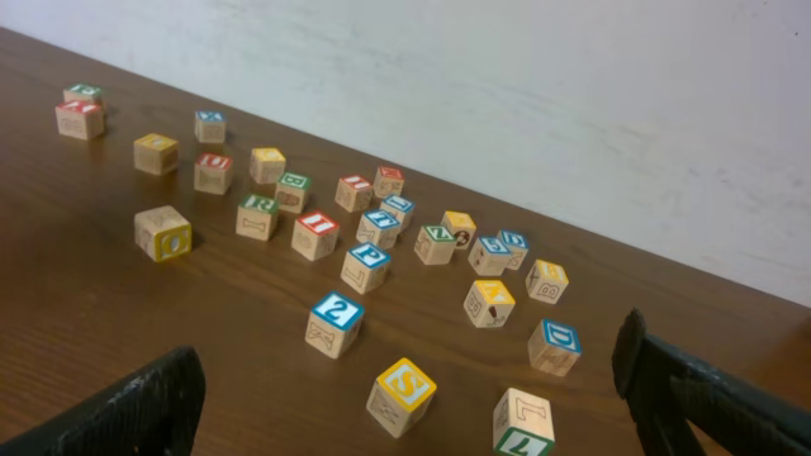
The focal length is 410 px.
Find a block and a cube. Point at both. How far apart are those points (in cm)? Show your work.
Block: pixel (403, 388), depth: about 25.3 cm
Cube: pixel (336, 316), depth: about 28.8 cm
Offset in the image plane: about 6.0 cm
Depth offset = 28.8 - 25.3 = 3.5 cm
Straight-line distance = sqrt(offset in the image plane^2 + depth offset^2) = sqrt(6.0^2 + 3.5^2) = 6.9 cm
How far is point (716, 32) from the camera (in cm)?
46.4
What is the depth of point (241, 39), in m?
0.582
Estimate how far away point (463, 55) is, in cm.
53.1
